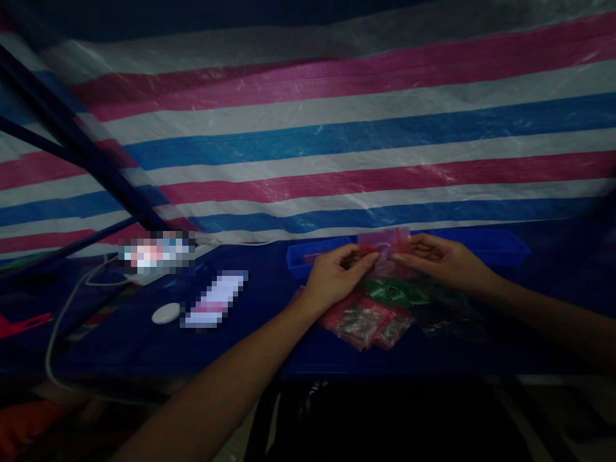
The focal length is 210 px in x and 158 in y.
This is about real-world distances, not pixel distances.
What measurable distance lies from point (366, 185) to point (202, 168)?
39.7cm

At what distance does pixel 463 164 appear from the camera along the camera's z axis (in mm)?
473

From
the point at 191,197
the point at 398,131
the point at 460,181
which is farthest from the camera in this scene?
the point at 191,197

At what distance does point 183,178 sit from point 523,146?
2.548 ft

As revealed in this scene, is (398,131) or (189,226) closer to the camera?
(398,131)

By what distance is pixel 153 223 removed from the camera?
62.1cm

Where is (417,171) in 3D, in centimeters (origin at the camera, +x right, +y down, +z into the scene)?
(26.8, -19.2, 49.4)

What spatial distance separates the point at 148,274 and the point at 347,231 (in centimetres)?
50.6

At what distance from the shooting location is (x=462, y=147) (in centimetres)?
45.5

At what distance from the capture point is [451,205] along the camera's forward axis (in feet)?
1.782

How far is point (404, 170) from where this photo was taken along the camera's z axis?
1.618 feet

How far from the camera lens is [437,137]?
450mm

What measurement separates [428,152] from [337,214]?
0.286 m

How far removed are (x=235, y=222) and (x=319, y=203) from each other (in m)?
0.274

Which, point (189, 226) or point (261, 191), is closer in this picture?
point (261, 191)

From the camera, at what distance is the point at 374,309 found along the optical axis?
30.6cm

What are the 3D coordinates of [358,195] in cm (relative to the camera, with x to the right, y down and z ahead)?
(13.2, -12.1, 53.9)

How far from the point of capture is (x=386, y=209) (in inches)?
22.07

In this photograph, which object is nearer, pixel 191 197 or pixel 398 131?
pixel 398 131

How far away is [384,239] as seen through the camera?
0.318 m

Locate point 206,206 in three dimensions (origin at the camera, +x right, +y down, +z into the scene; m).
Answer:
(-0.289, -0.095, 0.624)

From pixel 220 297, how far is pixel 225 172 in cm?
37.4

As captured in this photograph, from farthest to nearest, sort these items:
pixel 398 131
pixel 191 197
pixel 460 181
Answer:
pixel 191 197
pixel 460 181
pixel 398 131
